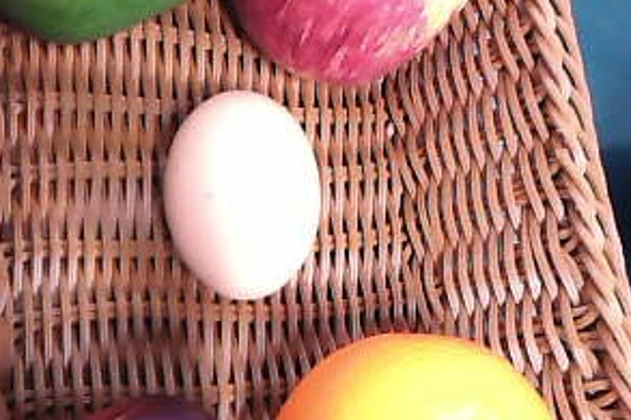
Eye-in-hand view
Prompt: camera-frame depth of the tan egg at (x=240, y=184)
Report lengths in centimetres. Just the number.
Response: 26

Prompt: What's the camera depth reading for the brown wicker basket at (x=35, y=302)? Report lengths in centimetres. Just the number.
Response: 27

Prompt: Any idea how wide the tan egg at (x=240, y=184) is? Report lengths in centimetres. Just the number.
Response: 4

